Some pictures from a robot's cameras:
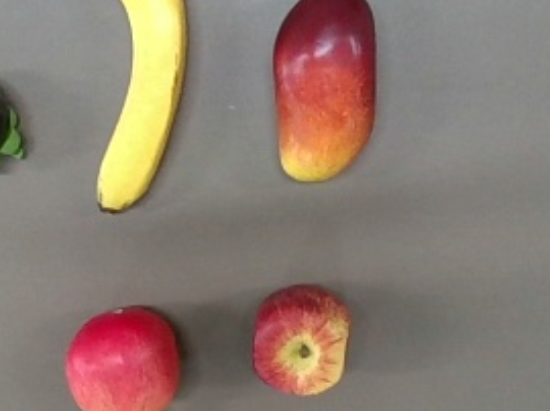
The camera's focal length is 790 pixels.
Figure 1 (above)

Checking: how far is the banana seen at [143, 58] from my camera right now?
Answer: Approximately 49.0 cm.
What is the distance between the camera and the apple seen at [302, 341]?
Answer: 50.8 cm, roughly.
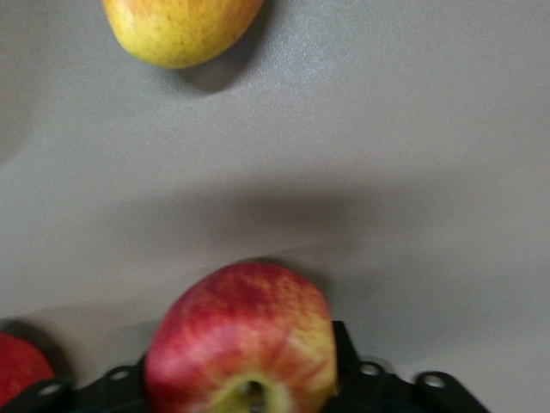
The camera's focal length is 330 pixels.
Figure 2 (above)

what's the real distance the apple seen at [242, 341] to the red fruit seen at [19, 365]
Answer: Roughly 11.3 cm.
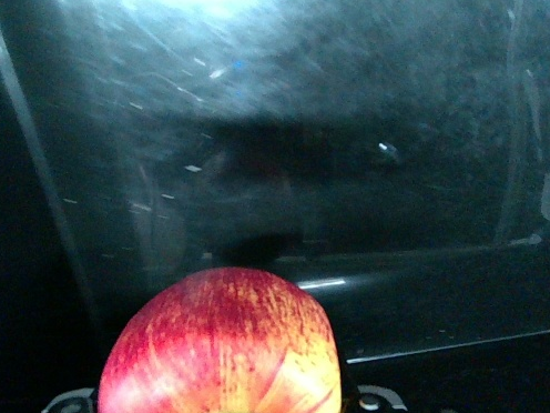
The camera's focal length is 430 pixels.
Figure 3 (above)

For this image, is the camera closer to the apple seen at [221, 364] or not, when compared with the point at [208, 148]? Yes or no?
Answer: yes
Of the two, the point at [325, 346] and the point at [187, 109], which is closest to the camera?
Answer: Going with the point at [325, 346].
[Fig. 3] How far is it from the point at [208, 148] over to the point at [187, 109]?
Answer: ~1.9 cm
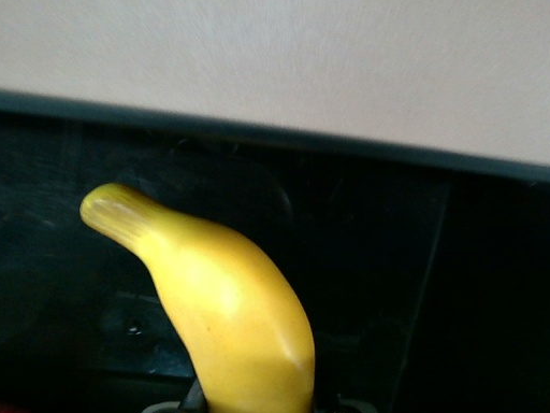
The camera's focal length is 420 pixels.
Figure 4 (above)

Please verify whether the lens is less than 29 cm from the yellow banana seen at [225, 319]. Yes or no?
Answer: yes
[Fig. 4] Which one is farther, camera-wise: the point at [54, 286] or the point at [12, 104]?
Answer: The point at [54, 286], by depth.
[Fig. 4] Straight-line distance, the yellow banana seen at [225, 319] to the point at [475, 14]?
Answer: Just about 15.1 cm.
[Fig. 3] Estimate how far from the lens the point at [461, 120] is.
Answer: 18.4 cm from the camera.
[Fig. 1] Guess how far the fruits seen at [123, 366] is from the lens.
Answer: Approximately 50.9 cm.
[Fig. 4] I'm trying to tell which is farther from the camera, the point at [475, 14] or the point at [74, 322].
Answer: The farther one is the point at [74, 322].
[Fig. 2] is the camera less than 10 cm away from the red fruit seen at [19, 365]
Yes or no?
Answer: no
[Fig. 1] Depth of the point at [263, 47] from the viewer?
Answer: 52.1 cm from the camera.
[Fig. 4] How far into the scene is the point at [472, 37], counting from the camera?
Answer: That's 16.7 cm.
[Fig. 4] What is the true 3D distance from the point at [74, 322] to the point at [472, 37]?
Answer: ~23.1 cm
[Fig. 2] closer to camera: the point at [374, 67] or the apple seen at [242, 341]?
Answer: The apple seen at [242, 341] is the nearer one.
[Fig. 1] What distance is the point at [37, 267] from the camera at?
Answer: The point at [37, 267] sits about 56.0 cm away.
